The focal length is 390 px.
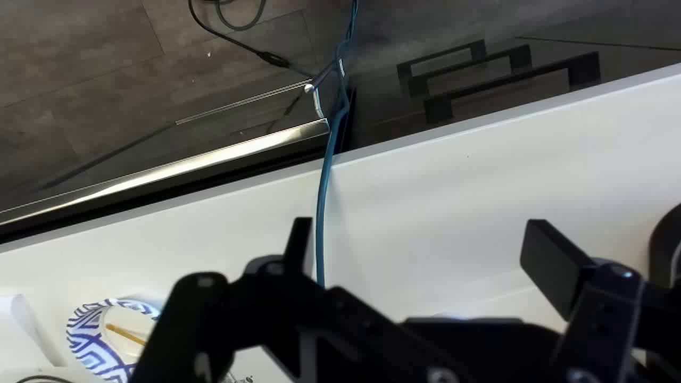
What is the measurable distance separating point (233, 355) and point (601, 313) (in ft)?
0.324

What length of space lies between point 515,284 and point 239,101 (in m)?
1.050

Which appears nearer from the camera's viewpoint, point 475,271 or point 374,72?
point 475,271

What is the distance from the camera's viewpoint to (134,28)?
1.198 metres

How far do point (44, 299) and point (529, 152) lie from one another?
2.099 ft

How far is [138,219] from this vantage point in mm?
476

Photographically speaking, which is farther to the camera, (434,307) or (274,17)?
(274,17)

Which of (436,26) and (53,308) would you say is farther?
(436,26)

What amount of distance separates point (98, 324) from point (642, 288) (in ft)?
2.000

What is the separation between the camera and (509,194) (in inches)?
17.04

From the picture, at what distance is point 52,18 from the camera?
1.191 meters

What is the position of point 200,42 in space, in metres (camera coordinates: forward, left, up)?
(1.207, 0.442, 0.467)

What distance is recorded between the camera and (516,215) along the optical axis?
44.3cm

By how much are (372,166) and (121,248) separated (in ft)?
1.094

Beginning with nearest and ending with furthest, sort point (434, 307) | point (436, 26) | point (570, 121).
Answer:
point (570, 121) < point (434, 307) < point (436, 26)

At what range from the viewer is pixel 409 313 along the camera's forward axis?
1.679 ft

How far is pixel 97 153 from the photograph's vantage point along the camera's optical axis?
137.5 centimetres

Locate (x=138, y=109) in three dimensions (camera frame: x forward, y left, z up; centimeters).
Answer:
(130.3, 68.5, 28.0)

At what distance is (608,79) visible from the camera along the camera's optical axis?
0.436 metres

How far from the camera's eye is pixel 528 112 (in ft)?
1.326

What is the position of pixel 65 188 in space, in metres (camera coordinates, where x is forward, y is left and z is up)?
(0.561, 0.399, 0.007)

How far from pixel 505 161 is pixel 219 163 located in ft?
1.115

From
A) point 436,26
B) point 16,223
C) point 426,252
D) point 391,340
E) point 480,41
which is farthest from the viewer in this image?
point 436,26
